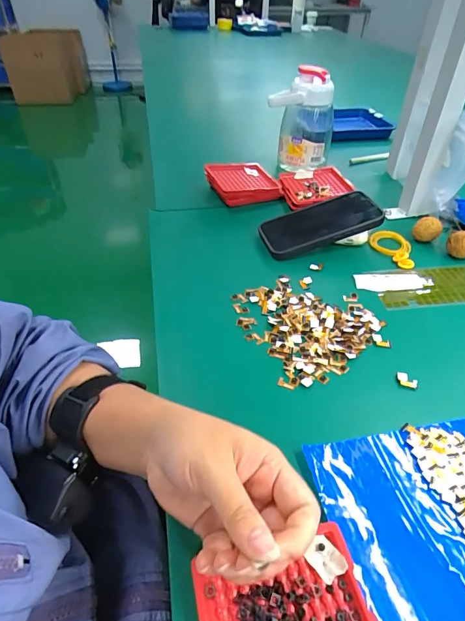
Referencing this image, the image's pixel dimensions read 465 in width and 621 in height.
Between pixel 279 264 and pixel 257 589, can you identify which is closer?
pixel 257 589

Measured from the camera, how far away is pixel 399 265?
0.50 meters

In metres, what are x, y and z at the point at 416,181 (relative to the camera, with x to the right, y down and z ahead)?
(0.260, -0.182, 0.546)

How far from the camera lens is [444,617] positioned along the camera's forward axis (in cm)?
23.5

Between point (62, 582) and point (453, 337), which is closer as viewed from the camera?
point (62, 582)

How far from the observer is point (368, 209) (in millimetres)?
520

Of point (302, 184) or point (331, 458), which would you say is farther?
point (302, 184)

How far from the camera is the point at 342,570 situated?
0.801 ft

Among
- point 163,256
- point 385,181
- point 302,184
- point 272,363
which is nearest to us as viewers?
point 272,363

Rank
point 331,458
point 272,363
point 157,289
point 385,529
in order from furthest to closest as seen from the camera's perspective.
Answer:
1. point 157,289
2. point 272,363
3. point 331,458
4. point 385,529

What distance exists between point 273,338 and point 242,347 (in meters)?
0.04

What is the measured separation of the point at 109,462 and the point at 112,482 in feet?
0.30

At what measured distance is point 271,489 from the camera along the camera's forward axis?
21.9cm

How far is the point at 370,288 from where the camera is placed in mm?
471

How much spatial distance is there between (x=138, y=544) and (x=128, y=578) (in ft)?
0.08

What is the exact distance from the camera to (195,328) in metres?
0.41

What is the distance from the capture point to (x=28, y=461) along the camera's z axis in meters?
0.30

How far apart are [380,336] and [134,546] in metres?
0.30

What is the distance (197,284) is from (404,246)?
289 millimetres

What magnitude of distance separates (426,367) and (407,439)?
0.293 feet

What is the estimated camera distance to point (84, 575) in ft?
0.85

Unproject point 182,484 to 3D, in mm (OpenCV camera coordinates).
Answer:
(-28, 100, 221)

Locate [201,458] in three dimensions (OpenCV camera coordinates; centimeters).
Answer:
(-1.7, 8.2, 21.3)
